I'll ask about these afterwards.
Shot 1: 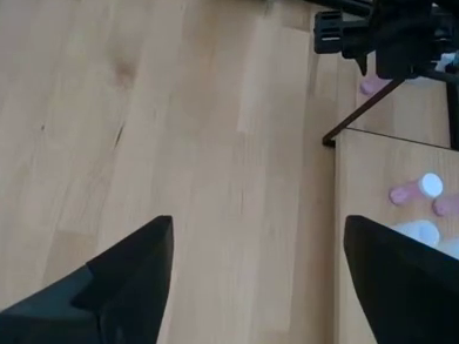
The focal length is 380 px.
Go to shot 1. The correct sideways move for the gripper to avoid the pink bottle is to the left.
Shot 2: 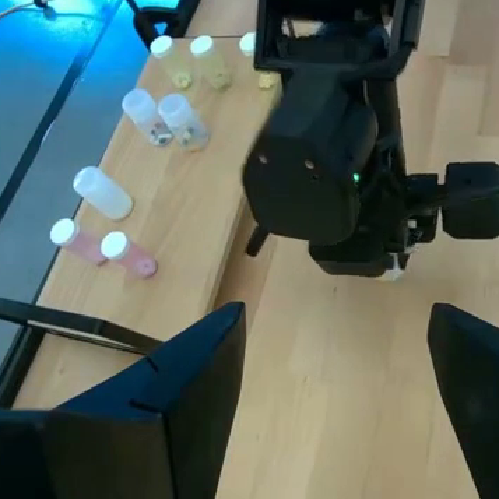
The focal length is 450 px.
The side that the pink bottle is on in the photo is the left.
